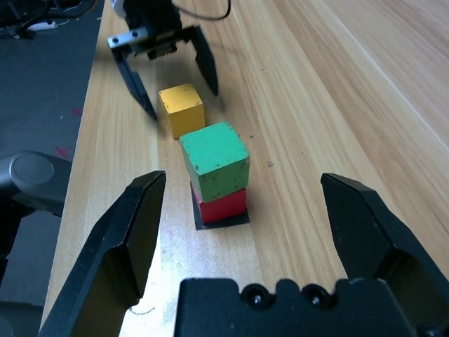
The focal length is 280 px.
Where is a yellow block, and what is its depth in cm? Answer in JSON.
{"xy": [181, 102], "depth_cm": 29.5}
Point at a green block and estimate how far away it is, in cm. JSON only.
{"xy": [215, 154], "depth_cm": 19.9}
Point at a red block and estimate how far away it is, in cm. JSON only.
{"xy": [231, 205], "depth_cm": 23.7}
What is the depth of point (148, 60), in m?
0.412
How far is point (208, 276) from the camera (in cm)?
22.0
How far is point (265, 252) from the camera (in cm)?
22.9
